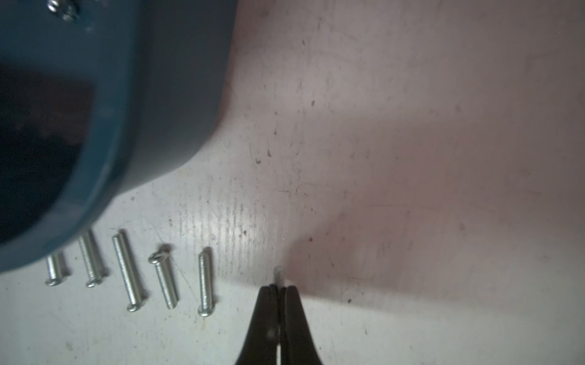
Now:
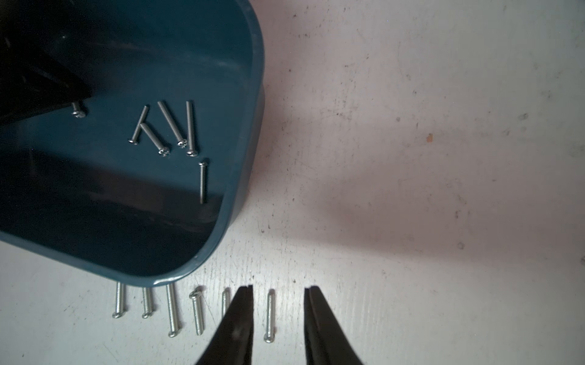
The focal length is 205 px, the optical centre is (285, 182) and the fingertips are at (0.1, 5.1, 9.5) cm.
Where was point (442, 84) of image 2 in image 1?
out of view
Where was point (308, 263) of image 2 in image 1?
[334, 213]
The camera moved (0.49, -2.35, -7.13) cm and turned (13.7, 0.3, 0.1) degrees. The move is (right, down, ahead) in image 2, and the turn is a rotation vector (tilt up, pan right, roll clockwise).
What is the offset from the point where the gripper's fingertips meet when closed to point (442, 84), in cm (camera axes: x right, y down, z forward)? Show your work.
Match in image 1: out of view, so can't triangulate
Depth ≈ 15.7 cm
Right of the camera ≈ 12.0 cm
Down from the camera ≈ -7.0 cm
Offset = (right, down, depth) - fingertips = (12.0, -7.0, 15.7) - (0.1, 5.1, 9.5) = (11.9, -12.1, 6.2) cm
Between the fingers? no
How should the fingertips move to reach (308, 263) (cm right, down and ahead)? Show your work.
Match in image 1: (334, 213)
Lens distortion: small
Corrected for the turn = (334, 213) rotated by (-13.7, -0.3, -0.1) degrees = (336, 266)
Shift in x = 336 - 308 = 28 px
Pixels from centre = 336 - 285 = 51 px
Depth = (focal length * move right - pixels from centre * move ahead) / shift = (205 * 0.49 - 51 * (-7.13)) / 28 = (100.45 - (-363.63)) / 28 = 464.08 / 28 = 16.6 cm
Right of the camera ≈ 1.8 cm
Down from the camera ≈ 6.1 cm
Offset = (right, down, depth) - fingertips = (1.8, 6.1, 16.6) - (0.1, 5.1, 9.5) = (1.7, 1.0, 7.1) cm
Between the fingers? no
